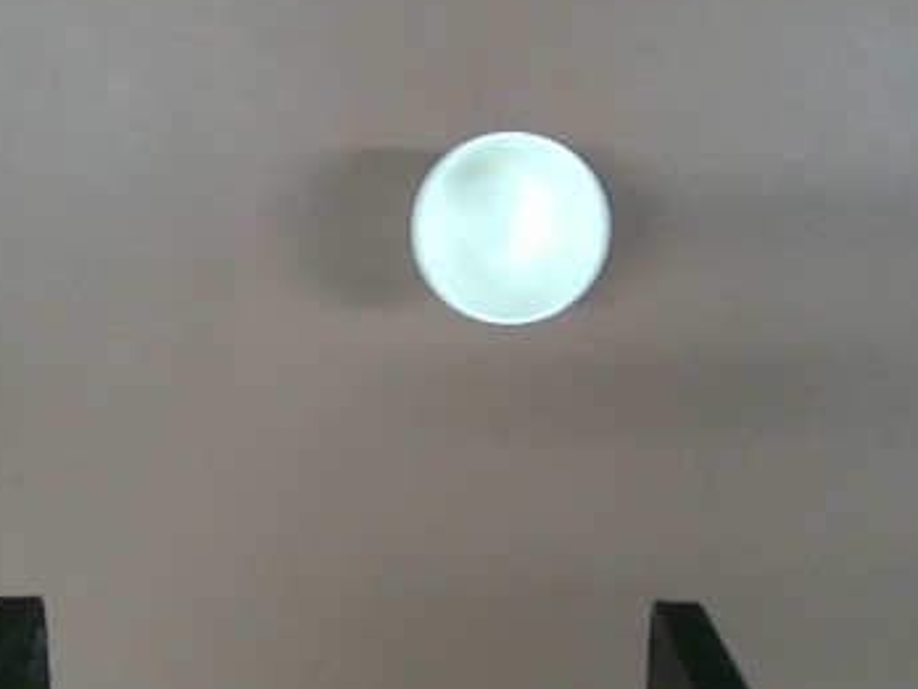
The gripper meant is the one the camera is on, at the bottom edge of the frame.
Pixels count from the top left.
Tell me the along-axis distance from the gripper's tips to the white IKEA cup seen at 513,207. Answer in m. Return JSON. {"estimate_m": 0.270}
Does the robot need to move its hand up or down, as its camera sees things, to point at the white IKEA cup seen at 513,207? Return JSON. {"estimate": "up"}
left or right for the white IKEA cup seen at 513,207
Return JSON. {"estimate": "right"}
